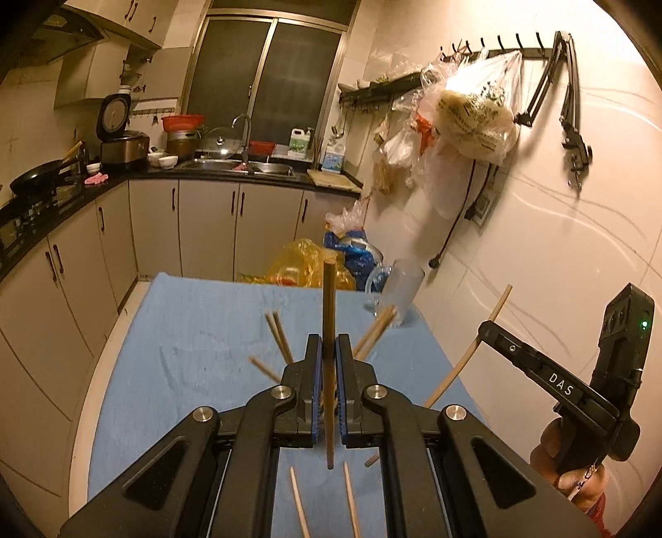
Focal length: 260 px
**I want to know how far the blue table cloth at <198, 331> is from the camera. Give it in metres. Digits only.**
0.441

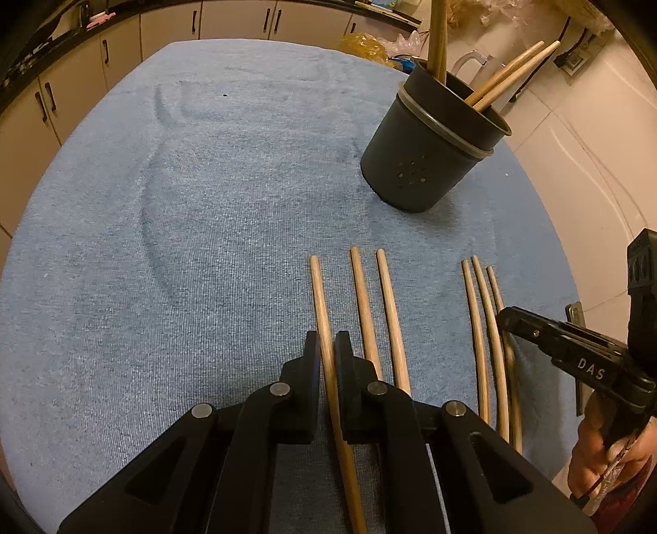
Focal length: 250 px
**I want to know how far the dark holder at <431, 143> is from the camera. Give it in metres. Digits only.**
0.131

